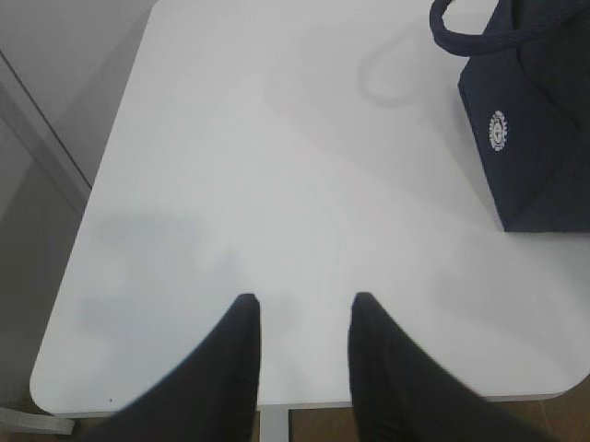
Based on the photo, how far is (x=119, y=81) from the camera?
2.232ft

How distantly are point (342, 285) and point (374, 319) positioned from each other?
27.2 centimetres

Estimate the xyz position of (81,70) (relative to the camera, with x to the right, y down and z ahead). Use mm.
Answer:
(-305, -194, 653)

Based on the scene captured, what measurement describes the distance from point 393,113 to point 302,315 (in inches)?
9.81

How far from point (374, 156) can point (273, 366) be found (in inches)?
9.00

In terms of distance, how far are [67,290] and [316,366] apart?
20.9 centimetres

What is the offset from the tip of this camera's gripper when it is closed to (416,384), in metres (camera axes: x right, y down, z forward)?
(0.018, -0.005, -0.043)

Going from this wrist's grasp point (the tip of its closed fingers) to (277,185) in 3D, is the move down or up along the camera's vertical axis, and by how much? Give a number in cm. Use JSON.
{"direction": "up", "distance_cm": 5.5}

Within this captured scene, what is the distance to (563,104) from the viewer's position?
300mm

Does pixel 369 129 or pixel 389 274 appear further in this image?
pixel 369 129

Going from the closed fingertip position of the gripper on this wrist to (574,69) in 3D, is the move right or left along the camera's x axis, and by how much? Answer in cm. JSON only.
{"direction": "right", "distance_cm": 17.2}

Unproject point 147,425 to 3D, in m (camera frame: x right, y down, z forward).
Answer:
(-0.021, 0.031, 0.064)

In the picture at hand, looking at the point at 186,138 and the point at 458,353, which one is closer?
the point at 458,353

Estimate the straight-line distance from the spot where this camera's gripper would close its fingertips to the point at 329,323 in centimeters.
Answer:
24.0

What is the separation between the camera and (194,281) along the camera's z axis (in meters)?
0.37

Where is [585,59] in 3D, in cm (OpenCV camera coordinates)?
(17.5, -8.8, 27.5)

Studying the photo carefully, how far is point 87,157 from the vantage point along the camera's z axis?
78.9 cm

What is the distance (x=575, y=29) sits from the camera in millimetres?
281

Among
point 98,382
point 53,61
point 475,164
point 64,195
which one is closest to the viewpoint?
point 98,382

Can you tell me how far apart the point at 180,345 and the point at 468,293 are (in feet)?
0.76

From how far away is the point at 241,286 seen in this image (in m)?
0.37

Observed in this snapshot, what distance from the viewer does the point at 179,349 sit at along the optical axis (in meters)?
0.34

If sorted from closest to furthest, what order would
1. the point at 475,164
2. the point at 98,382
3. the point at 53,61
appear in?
1. the point at 98,382
2. the point at 475,164
3. the point at 53,61

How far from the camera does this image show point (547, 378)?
1.062 feet

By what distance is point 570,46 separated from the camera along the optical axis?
0.29 meters

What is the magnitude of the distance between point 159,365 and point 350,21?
0.47 m

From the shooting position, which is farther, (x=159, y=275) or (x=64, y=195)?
(x=64, y=195)
